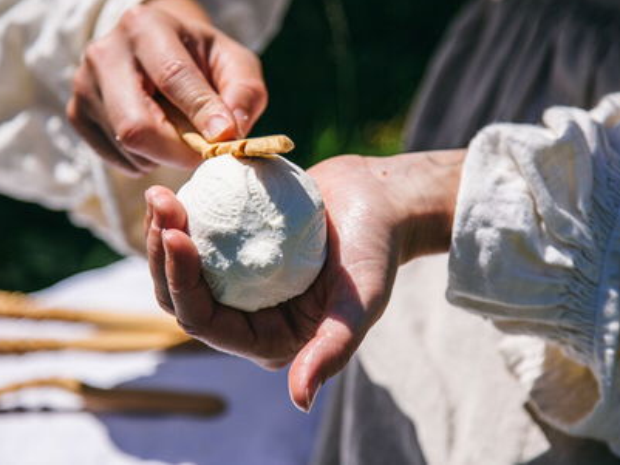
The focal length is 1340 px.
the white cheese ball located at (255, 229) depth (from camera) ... 25 inches
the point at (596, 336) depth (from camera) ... 25 inches
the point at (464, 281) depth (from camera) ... 25 inches
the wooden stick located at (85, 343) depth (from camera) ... 38 inches
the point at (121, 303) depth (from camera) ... 41 inches
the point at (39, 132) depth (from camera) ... 35 inches
